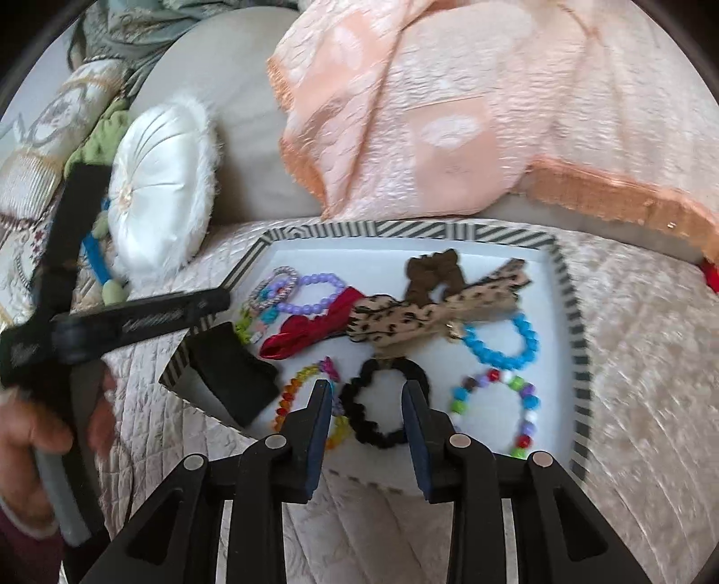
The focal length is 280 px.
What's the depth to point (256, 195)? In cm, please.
Point (256, 195) sits about 46.8 centimetres away.
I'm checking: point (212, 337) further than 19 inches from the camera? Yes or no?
No
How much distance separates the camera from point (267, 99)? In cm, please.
Roughly 31.7 centimetres.
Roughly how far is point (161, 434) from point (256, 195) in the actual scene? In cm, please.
43.8 centimetres
